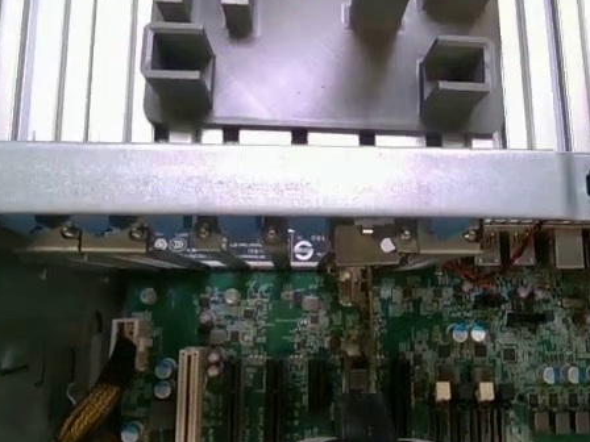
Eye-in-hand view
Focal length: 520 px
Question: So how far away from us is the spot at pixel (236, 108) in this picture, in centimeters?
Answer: approx. 29.6 centimeters

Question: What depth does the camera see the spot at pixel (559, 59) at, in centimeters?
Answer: approx. 31.1 centimeters

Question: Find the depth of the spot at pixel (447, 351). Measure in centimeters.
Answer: approx. 26.1 centimeters

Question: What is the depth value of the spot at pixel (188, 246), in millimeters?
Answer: approx. 162 millimeters

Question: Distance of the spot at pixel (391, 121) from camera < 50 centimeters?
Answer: yes

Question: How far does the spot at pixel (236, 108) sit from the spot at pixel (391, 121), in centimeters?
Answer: approx. 8.9 centimeters

